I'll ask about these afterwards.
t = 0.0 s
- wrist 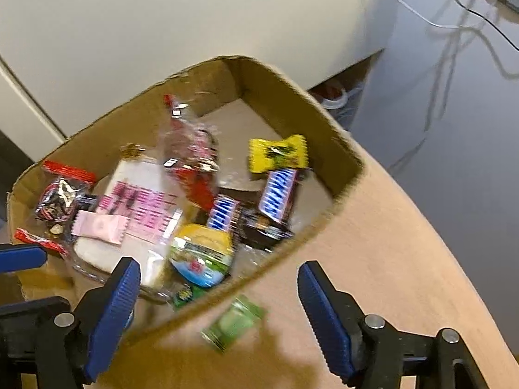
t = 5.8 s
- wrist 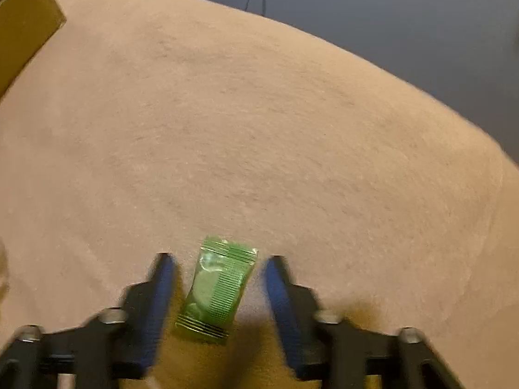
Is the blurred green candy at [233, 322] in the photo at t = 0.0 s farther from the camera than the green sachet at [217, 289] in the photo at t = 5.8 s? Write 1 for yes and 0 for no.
1
